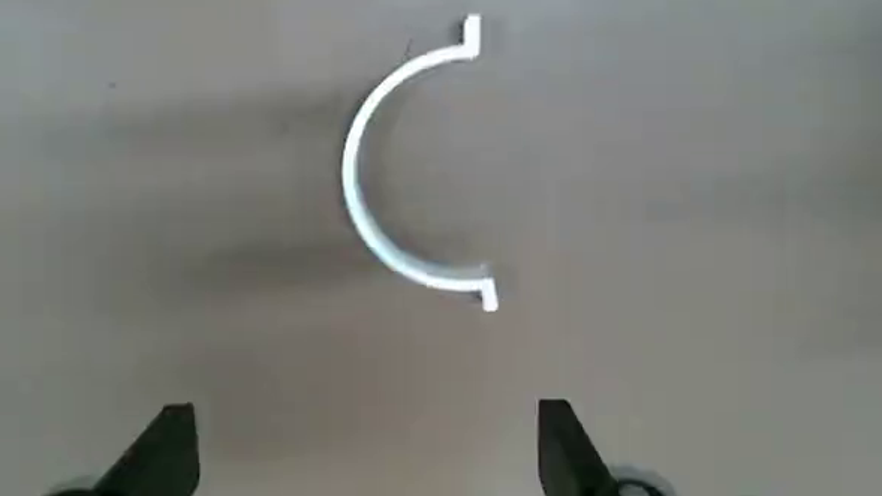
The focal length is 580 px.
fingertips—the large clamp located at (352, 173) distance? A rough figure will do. Around 23 cm to the large clamp located at (352, 173).
